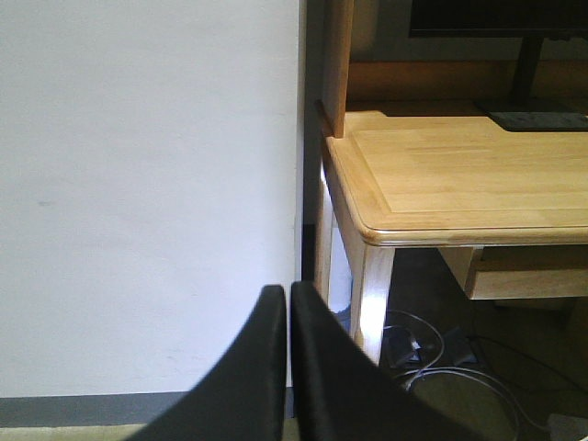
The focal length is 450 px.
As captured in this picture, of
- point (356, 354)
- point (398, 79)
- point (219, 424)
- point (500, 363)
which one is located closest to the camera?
point (219, 424)

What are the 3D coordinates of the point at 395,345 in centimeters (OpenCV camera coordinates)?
(32.1, 42.6, 133.9)

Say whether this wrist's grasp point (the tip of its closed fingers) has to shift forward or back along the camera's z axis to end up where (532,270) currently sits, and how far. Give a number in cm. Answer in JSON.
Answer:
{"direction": "forward", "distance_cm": 40.6}

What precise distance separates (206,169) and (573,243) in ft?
1.788

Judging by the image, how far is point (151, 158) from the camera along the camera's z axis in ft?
2.541

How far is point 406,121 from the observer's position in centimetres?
85.6

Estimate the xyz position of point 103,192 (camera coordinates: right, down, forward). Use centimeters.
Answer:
(-31.8, -1.3, 79.9)

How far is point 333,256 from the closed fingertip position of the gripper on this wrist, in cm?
100.2

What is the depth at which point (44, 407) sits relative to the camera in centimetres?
103.5

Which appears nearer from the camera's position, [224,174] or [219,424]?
[219,424]

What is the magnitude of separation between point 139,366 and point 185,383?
111mm

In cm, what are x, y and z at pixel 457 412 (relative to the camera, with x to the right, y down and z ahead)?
(44.0, 54.1, 117.3)

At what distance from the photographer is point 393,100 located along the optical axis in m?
0.973

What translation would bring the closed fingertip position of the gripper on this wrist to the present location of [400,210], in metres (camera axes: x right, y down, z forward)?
(0.142, -0.017, 0.447)

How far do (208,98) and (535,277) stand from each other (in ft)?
1.715

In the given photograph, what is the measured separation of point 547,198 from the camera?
54.7cm

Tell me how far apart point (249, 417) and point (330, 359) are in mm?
22

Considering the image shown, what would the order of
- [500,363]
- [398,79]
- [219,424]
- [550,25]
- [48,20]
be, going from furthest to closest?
1. [500,363]
2. [398,79]
3. [550,25]
4. [48,20]
5. [219,424]

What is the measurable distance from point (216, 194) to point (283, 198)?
12.1 centimetres

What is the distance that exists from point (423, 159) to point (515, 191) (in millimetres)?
163

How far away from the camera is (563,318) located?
1325mm

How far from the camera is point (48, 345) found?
95.1 cm

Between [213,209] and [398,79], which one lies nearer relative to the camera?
[213,209]

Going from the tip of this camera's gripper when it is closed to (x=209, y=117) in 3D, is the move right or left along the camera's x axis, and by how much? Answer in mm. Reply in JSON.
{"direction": "left", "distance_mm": 125}

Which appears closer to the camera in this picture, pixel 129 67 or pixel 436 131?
pixel 129 67

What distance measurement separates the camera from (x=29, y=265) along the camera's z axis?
86.0 centimetres

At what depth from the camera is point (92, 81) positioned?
0.707 metres
